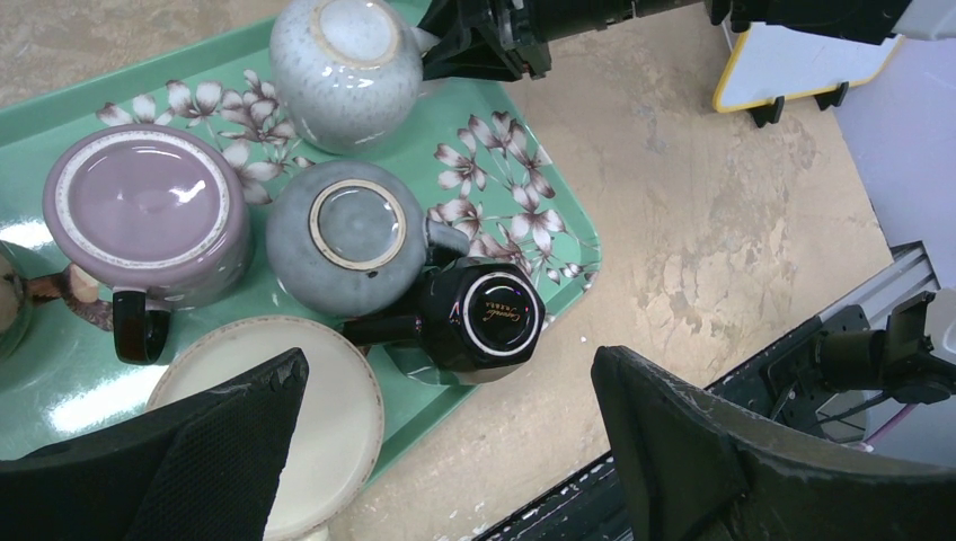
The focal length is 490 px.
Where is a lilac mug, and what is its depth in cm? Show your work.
Location: (147, 214)
Edge pixels: (104, 281), (202, 141)
Span in pixels = √((202 - 104)² + (281 - 141)²) = 171 px
Physical span ≈ 8.2 cm
Depth = focal length · physical span / span in pixels = 490 · 8.2 / 171 = 23.5 cm
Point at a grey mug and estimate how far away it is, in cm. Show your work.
Location: (344, 231)
Edge pixels: (285, 186), (405, 290)
Span in pixels = √((405 - 285)² + (290 - 186)²) = 159 px
Physical span ≈ 8.9 cm
Depth = focal length · physical span / span in pixels = 490 · 8.9 / 159 = 27.4 cm
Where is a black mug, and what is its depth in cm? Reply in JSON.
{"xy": [487, 327], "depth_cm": 26.7}
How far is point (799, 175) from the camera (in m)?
0.606
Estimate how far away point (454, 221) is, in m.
0.393
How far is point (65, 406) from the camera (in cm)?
27.2
